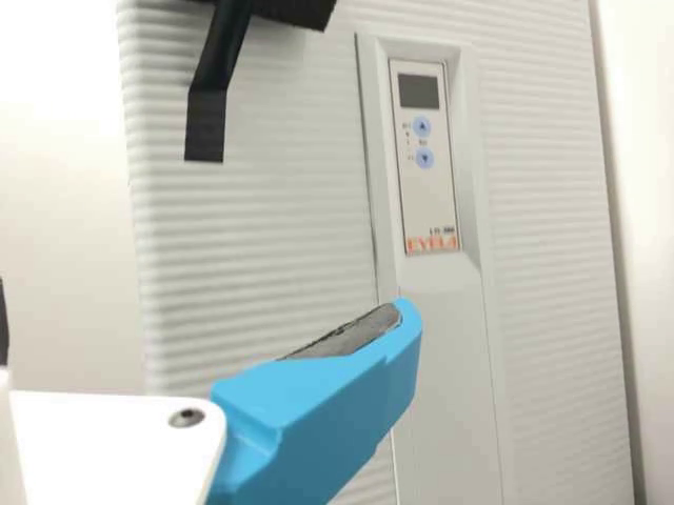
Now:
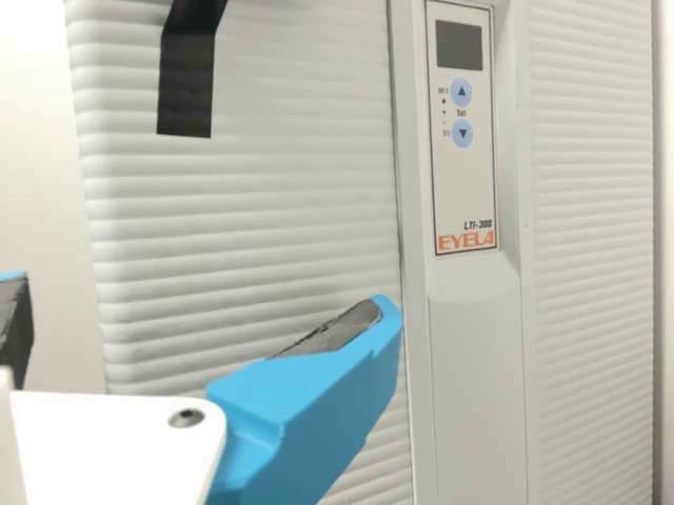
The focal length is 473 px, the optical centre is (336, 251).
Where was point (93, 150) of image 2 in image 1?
[138, 174]
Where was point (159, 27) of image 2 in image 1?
[186, 88]
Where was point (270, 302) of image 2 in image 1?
[267, 286]
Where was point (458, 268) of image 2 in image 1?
[426, 266]
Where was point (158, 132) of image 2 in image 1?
[185, 160]
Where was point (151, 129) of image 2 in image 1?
[180, 158]
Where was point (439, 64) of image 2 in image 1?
[402, 105]
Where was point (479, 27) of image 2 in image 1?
[435, 77]
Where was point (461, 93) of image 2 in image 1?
[422, 127]
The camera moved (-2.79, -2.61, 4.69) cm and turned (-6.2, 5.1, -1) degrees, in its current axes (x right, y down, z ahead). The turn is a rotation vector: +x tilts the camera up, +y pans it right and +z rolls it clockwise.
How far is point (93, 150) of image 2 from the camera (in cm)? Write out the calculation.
In image 1: (138, 174)
Lens distortion: small
Without the rotation = (138, 174) rotated by (6.2, -5.1, 1) degrees = (83, 112)
Shift in y = 112 - 150 = -38 px
Pixels from centre = 112 - 251 = -139 px
Depth = (focal length * move down - pixels from centre * move ahead) / shift = (473 * (-2.61) - (-139) * 4.69) / (-38) = (-1234.53 - (-651.91)) / (-38) = -582.62 / (-38) = 15.3 cm
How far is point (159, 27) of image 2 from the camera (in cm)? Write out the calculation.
In image 1: (186, 88)
Lens distortion: small
Without the rotation = (186, 88) rotated by (6.2, -5.1, 1) degrees = (134, 18)
Shift in x = 134 - 159 = -25 px
Pixels from centre = 134 - 336 = -202 px
Depth = (focal length * move right - pixels from centre * move ahead) / shift = (473 * (-2.79) - (-202) * 4.69) / (-25) = (-1319.67 - (-947.38)) / (-25) = -372.29 / (-25) = 14.9 cm
